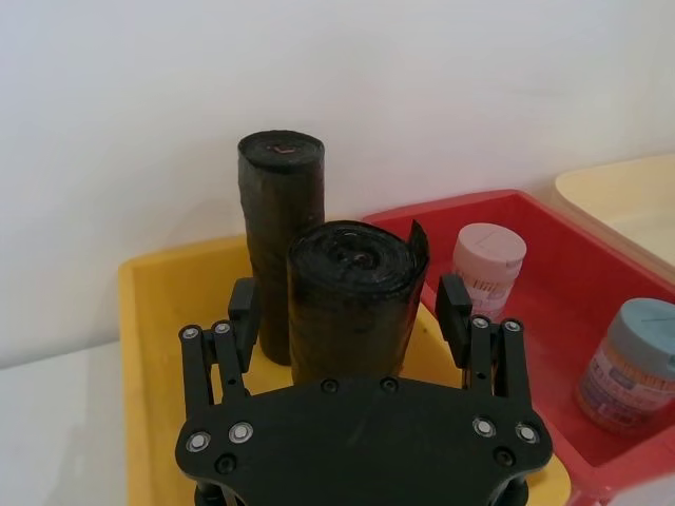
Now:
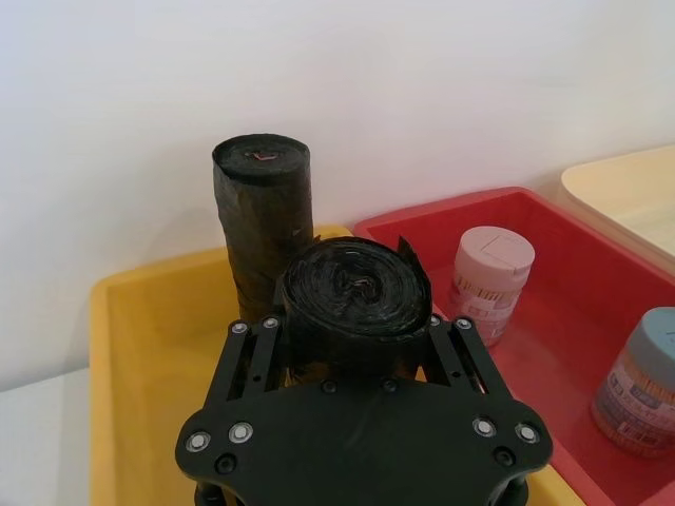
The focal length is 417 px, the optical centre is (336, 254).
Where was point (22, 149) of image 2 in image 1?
[66, 137]
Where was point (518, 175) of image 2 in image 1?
[514, 178]
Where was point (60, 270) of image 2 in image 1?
[91, 250]
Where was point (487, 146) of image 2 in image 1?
[486, 149]
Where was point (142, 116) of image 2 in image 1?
[173, 111]
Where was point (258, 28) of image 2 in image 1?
[280, 36]
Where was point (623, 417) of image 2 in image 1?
[603, 399]
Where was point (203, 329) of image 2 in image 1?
[217, 311]
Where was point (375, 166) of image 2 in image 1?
[381, 164]
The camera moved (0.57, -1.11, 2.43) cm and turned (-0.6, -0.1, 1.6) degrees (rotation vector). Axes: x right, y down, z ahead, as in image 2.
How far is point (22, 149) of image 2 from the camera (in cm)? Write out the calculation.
In image 1: (66, 137)
Lens distortion: small
Corrected for the turn = (66, 137) rotated by (0.6, 0.1, -1.6) degrees = (63, 140)
Shift in x = 63 − 22 = 41 px
Pixels from centre = 63 − 336 = -273 px
Depth = (focal length × move right − pixels from centre × move ahead) ÷ shift = (417 × 0.57 − (-273) × 2.43) ÷ 41 = (237.69 − (-663.39)) ÷ 41 = 901.08 ÷ 41 = 22.0 cm
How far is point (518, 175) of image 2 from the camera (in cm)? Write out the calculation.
In image 1: (514, 178)
Lens distortion: small
Corrected for the turn = (514, 178) rotated by (0.6, 0.1, -1.6) degrees = (513, 168)
Shift in y = 168 − 175 = -7 px, too small to triangulate
Depth by eye ≈ 40.1 cm
